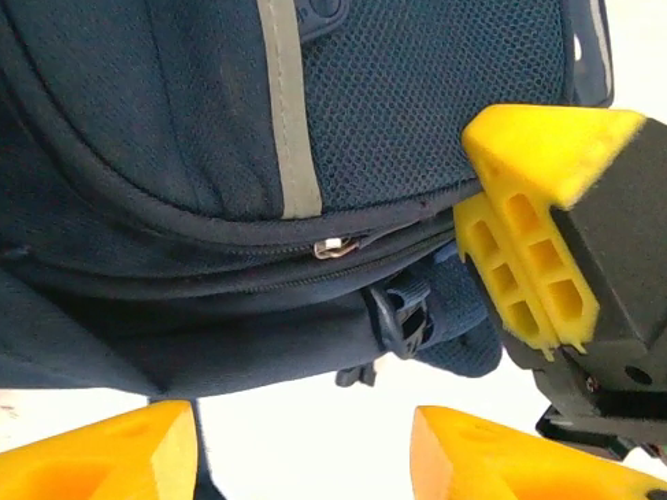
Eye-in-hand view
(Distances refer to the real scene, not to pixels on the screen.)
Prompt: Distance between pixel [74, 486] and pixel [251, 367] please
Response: I'd say 10.0 cm.

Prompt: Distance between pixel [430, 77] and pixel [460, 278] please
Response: I'd say 9.6 cm.

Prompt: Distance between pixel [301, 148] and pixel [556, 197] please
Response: I'd say 6.0 cm.

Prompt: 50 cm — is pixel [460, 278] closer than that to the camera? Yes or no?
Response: Yes.

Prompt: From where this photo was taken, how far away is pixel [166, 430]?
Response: The depth is 7.6 cm.

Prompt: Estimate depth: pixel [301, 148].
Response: Maybe 12.8 cm.

